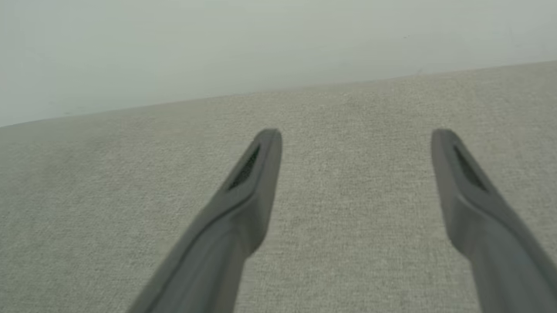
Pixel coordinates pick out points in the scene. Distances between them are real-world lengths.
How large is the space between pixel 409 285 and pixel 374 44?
18.27 inches

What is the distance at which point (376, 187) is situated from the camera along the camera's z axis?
283 mm

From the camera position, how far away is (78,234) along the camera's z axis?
1.128ft

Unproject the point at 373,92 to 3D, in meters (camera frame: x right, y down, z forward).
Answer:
(0.107, -0.074, 0.415)

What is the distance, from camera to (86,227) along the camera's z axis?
0.349m

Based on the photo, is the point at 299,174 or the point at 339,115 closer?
the point at 299,174

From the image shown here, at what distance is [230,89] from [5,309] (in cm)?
49.2

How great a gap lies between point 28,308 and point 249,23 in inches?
19.07

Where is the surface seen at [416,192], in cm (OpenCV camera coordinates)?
(10.1, 2.7, 26.8)

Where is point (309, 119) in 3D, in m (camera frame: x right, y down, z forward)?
(0.032, -0.039, 0.393)

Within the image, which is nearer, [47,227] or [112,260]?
[112,260]

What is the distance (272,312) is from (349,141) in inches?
6.40

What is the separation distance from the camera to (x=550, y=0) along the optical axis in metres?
0.472

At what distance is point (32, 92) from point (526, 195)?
0.941 m

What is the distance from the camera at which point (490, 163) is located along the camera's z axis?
0.885 ft

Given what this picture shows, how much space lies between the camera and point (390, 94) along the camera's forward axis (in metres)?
0.400

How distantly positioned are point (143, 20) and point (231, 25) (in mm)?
162

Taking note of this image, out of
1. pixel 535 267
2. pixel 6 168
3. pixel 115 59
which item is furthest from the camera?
pixel 115 59

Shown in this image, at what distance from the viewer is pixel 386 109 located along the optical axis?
370 millimetres

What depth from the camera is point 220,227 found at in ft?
0.264

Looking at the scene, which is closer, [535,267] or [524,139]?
[535,267]

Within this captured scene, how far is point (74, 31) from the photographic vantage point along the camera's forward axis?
29.17 inches

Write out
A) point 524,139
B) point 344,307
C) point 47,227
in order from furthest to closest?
1. point 47,227
2. point 524,139
3. point 344,307
